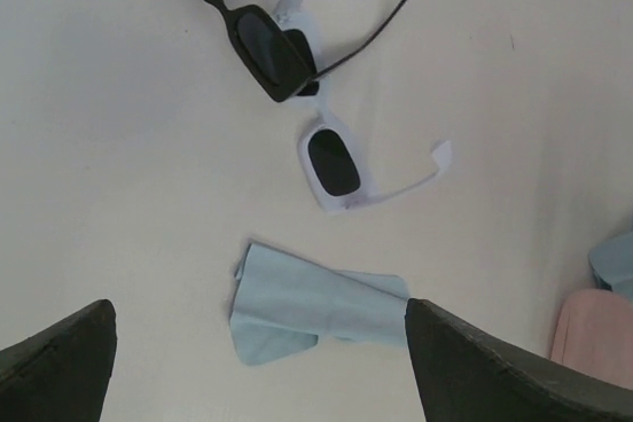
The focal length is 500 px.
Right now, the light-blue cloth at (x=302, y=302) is 0.19 m from the gripper tips.
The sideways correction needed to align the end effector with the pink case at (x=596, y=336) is 0.26 m right.
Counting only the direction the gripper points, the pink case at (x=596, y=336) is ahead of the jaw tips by 0.11 m.
